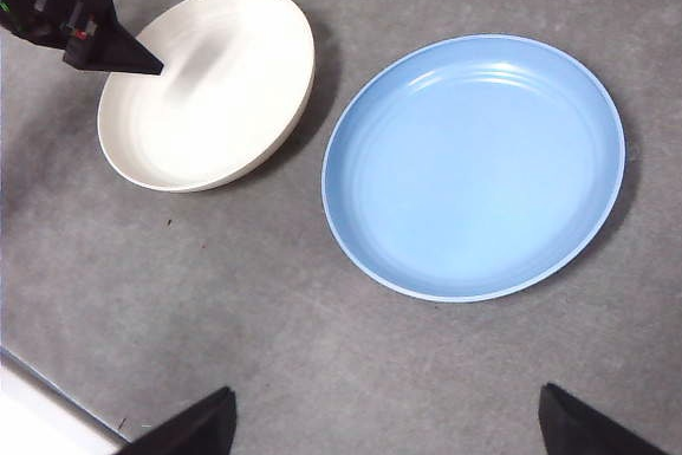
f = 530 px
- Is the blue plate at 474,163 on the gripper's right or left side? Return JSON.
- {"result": "right"}
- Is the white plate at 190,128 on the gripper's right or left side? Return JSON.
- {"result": "left"}
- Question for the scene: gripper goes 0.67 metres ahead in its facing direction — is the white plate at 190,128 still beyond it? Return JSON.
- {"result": false}
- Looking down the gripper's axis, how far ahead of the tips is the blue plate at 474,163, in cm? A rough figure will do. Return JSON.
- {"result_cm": 27}
